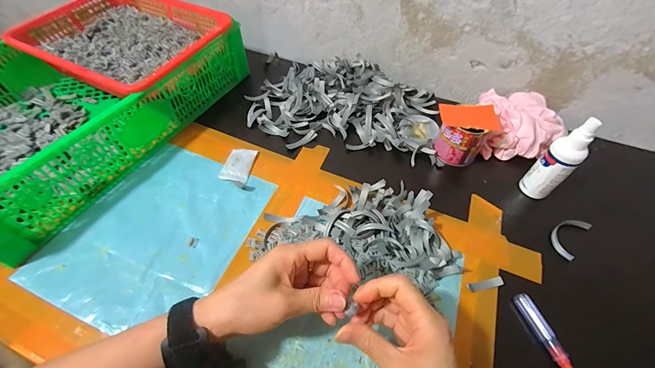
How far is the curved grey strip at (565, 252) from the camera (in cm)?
40.0
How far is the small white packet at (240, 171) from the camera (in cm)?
45.7
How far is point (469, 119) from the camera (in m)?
0.427
